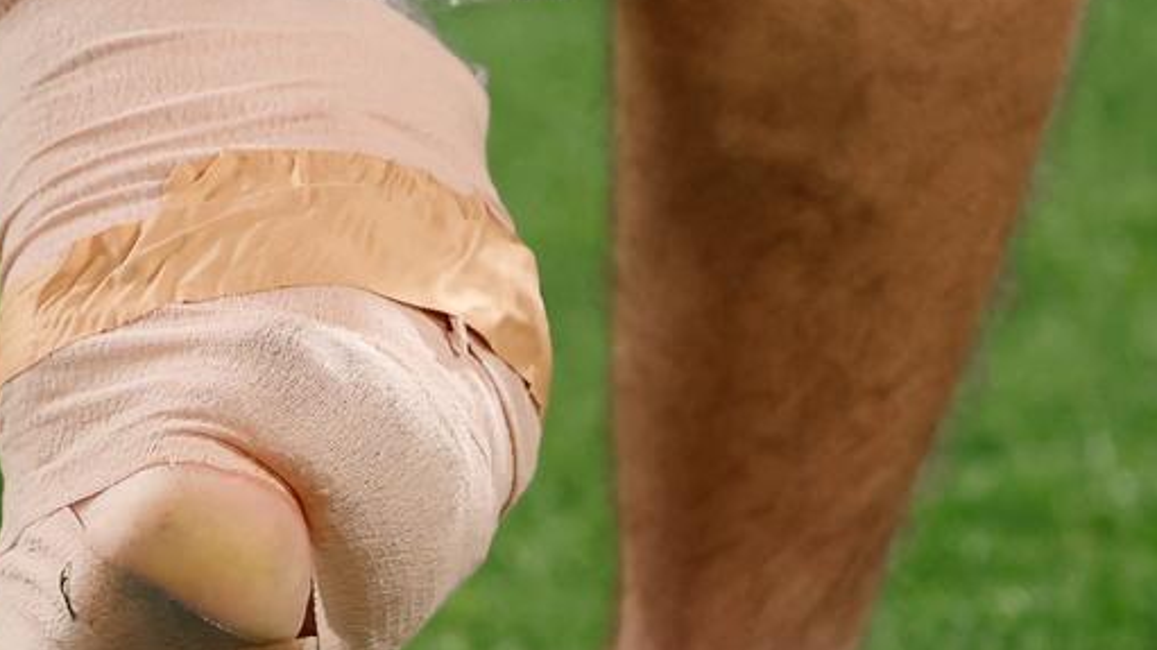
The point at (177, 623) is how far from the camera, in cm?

115.9

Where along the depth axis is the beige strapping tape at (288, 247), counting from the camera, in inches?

48.0

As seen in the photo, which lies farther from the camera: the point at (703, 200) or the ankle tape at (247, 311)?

point at (703, 200)

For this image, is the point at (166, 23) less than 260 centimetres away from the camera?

Yes.

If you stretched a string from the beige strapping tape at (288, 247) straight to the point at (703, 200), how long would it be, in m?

0.238

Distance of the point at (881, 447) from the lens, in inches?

56.9

